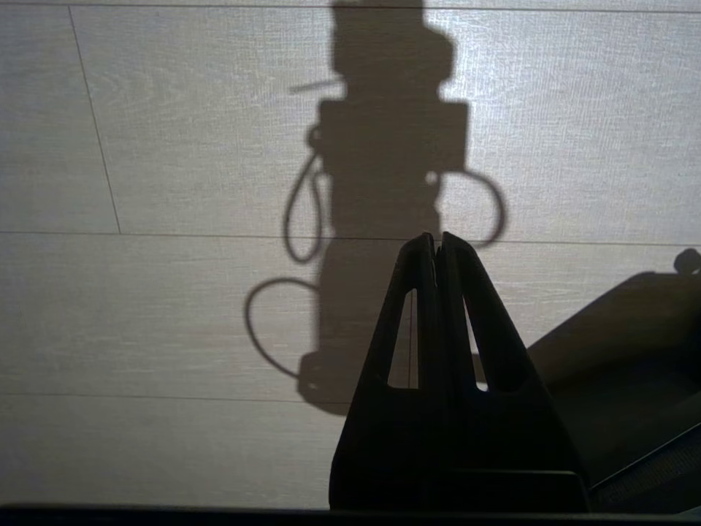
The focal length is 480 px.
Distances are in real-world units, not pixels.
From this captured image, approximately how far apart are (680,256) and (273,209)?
391 mm

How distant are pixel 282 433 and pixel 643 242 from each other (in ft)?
1.44

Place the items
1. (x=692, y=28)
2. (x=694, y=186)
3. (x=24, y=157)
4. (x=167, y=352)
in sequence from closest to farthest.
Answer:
(x=692, y=28), (x=694, y=186), (x=24, y=157), (x=167, y=352)

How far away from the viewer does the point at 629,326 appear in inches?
18.00

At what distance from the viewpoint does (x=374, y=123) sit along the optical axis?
413mm

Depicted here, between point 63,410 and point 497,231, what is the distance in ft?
1.77

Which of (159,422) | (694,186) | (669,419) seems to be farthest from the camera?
(159,422)

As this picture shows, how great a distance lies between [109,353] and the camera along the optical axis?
544 millimetres

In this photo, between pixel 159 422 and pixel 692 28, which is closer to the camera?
pixel 692 28

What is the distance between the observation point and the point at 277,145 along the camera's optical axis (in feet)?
1.41

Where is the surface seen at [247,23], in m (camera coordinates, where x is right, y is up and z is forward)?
(-0.083, 0.196, 0.395)

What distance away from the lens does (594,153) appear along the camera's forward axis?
400mm

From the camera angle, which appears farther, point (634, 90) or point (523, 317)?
point (523, 317)

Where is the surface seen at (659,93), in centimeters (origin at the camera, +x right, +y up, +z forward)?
(26.0, 14.3, 37.5)

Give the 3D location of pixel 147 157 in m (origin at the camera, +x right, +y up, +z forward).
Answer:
(-0.184, 0.096, 0.449)

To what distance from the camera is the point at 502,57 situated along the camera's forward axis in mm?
381

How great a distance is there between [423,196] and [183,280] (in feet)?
0.84

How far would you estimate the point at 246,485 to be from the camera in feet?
1.97

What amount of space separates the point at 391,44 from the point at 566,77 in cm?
14.8

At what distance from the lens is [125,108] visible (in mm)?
435

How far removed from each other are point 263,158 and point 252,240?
0.267 ft

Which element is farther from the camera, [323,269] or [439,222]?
[323,269]

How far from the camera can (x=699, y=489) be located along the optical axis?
24.8 cm
